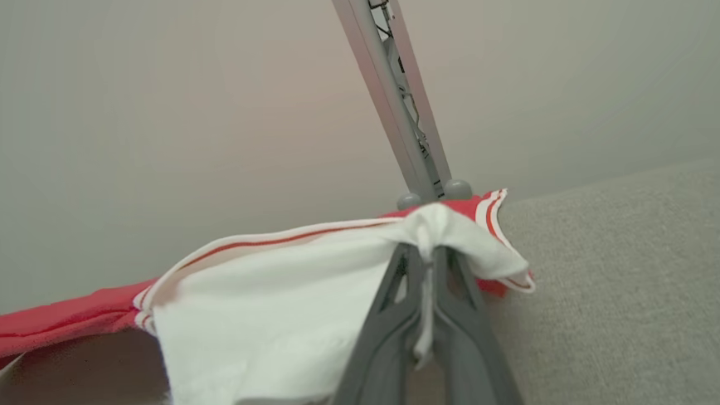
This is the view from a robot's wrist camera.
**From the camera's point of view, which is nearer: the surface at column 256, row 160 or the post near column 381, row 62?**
The post near column 381, row 62

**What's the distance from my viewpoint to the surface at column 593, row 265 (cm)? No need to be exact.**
25 centimeters

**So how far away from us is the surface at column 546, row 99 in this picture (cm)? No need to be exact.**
46 centimeters

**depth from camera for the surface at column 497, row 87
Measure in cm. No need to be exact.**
47 centimeters

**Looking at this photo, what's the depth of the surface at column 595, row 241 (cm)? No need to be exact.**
24 centimeters

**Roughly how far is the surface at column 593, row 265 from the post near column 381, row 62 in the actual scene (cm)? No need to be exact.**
34 centimeters

